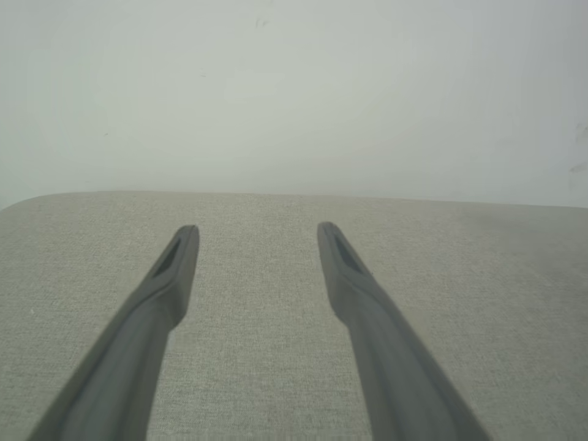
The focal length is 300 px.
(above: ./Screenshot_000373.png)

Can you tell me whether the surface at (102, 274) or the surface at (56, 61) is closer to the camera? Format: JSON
{"result": "surface at (102, 274)"}

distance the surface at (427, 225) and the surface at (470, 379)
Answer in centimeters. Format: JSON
{"result_cm": 23.3}

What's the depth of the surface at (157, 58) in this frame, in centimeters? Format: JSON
{"result_cm": 52.4}

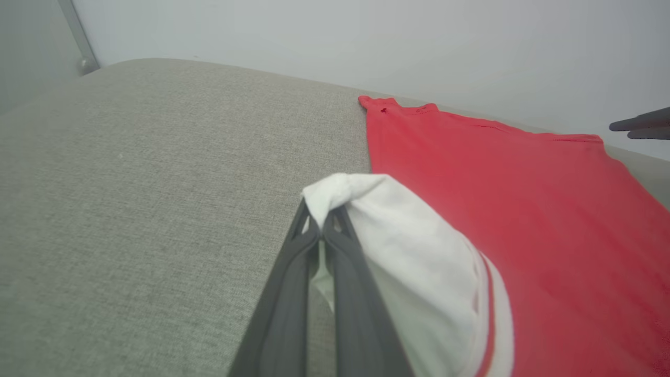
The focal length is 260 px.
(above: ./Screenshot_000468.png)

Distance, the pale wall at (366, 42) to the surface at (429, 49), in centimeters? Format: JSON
{"result_cm": 12.9}

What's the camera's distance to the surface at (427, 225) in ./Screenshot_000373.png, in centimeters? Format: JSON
{"result_cm": 43.4}

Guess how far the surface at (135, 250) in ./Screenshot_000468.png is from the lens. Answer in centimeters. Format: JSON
{"result_cm": 15.9}

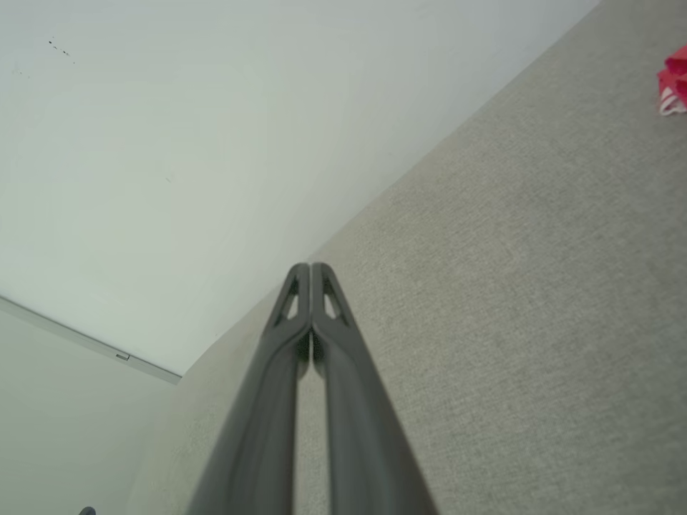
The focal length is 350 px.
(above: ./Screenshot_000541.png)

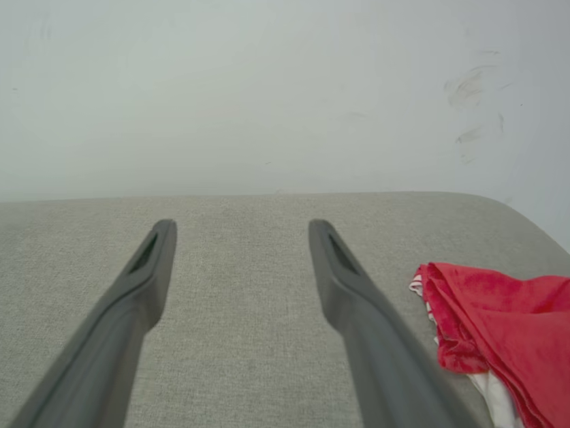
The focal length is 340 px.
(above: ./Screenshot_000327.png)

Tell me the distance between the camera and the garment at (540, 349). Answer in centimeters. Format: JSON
{"result_cm": 24.8}

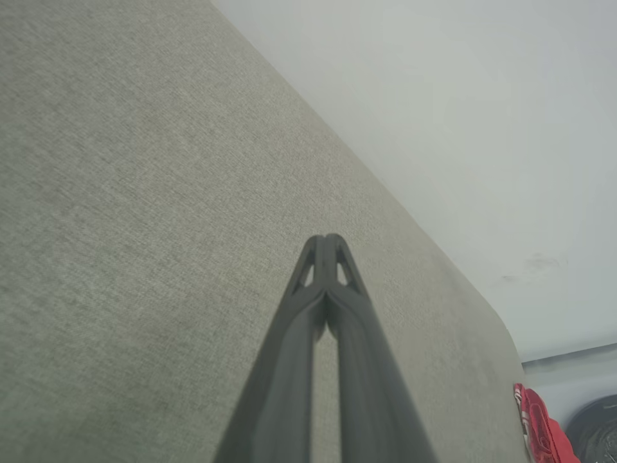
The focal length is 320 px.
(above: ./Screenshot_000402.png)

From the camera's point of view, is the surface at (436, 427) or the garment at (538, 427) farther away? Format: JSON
{"result": "garment at (538, 427)"}

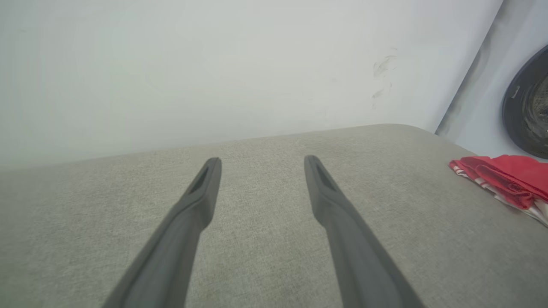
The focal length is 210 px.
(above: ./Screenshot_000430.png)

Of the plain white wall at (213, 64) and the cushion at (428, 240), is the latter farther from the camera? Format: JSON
{"result": false}

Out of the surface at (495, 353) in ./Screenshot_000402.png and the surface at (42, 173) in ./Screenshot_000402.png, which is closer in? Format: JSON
{"result": "surface at (42, 173) in ./Screenshot_000402.png"}

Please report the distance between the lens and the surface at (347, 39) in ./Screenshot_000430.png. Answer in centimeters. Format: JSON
{"result_cm": 56.6}

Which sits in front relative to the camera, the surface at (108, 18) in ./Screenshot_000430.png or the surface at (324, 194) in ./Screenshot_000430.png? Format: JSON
{"result": "surface at (324, 194) in ./Screenshot_000430.png"}

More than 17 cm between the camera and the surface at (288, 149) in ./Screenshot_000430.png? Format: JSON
{"result": true}

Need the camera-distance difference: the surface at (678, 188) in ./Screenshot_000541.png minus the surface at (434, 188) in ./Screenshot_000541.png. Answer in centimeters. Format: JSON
{"result_cm": -18.2}

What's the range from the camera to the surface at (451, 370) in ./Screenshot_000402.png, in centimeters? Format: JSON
{"result_cm": 35.2}

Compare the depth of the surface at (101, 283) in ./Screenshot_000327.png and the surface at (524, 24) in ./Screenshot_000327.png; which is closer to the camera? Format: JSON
{"result": "surface at (101, 283) in ./Screenshot_000327.png"}

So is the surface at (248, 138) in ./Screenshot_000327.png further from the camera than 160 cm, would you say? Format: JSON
{"result": false}

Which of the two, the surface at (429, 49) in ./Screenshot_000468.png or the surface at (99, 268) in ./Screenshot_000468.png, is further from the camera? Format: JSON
{"result": "surface at (429, 49) in ./Screenshot_000468.png"}

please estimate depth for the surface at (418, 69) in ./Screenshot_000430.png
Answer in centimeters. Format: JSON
{"result_cm": 73.8}

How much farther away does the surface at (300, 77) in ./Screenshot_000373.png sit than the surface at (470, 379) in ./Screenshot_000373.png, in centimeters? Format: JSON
{"result_cm": 32.6}

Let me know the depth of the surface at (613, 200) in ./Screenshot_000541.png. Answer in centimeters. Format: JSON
{"result_cm": 21.8}

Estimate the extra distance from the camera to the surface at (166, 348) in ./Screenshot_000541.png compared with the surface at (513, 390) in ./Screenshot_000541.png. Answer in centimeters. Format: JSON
{"result_cm": 78.3}

